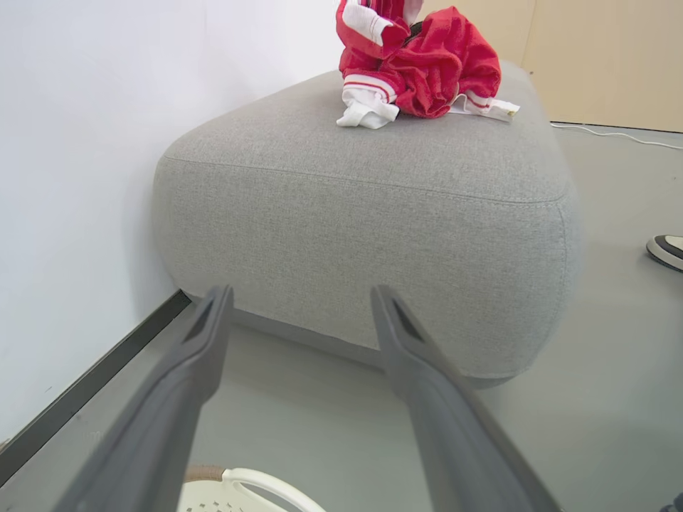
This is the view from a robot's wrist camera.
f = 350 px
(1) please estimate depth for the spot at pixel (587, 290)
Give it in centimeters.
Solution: 73.3 cm
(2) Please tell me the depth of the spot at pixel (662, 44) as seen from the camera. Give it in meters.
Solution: 1.472 m
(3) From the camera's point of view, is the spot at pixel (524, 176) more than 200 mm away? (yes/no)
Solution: Yes
